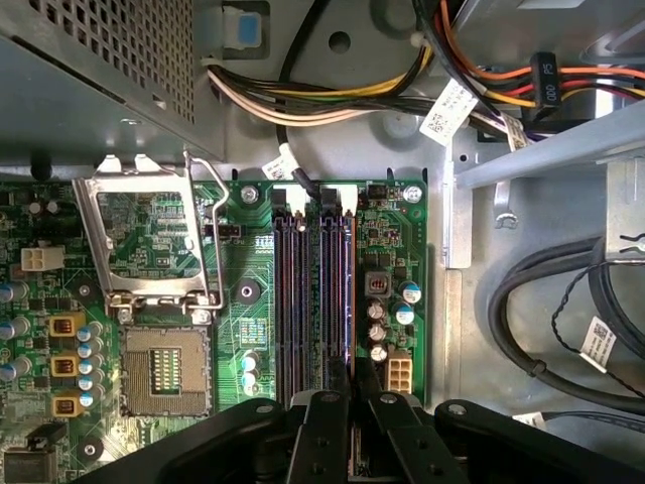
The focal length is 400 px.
Find the distance between the open processor socket at (165, 367) and the camera. In millimetres, please. Roughly is fine. Answer: 181
Say how far the open processor socket at (165, 367) is from pixel (200, 439). In millimetres, please. Roughly is fine. Answer: 102
How far away from the viewer does pixel (200, 439) sit (millimetres)? Roughly is fine. Answer: 90
camera to pixel (209, 205) distance pls
In millimetres, please. Roughly is fine. Answer: 168
What is the distance between pixel (401, 387) and pixel (620, 293), measured point to point (millimetres)? Roughly is fine. Answer: 114
please estimate depth for pixel (145, 417)
In millimetres, please. Roughly is fine. Answer: 182
Could you estimate how far pixel (620, 293) is from the camera (millimetres)? Roughly is fine. Answer: 186
